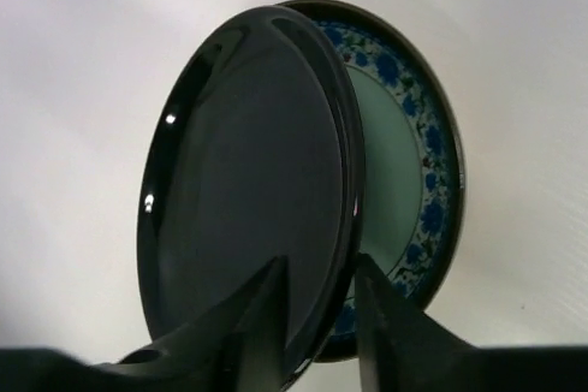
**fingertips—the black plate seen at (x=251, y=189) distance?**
4.8 cm

